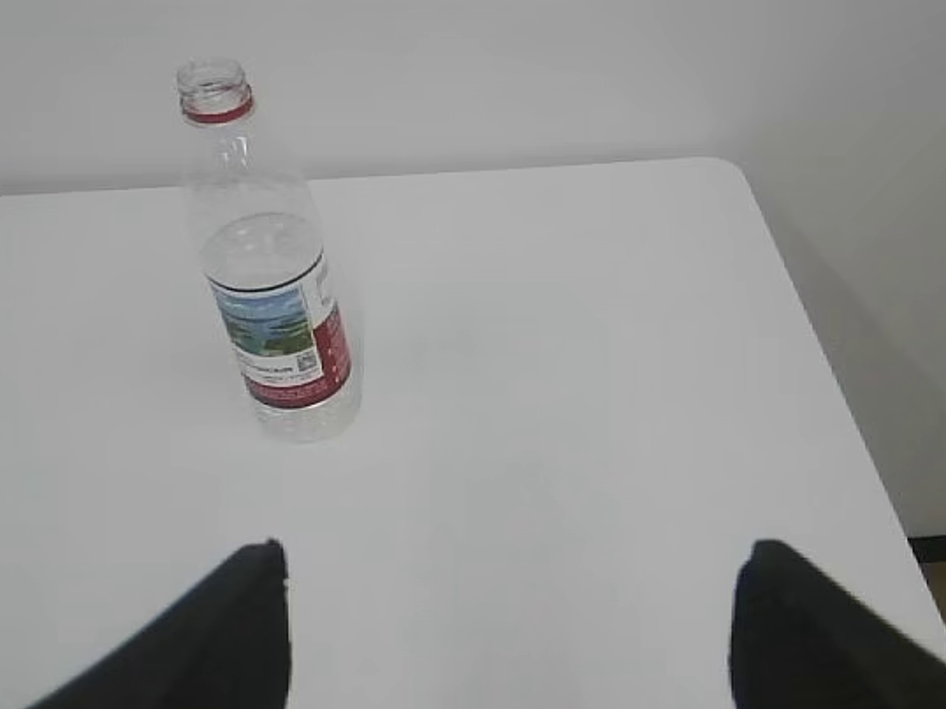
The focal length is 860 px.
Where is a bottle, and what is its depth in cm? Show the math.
Position in the image: (252, 211)
Endpoints: (203, 266), (319, 231)
Size in the image = √((319 − 203)² + (266 − 231)²) = 121 px
True size ≈ 5.9 cm
Distance = focal length × true size ÷ size in the image = 860 × 5.9 ÷ 121 = 41.9 cm
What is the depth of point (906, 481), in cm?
111.1
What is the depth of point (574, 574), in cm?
45.7
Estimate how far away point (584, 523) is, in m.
0.479
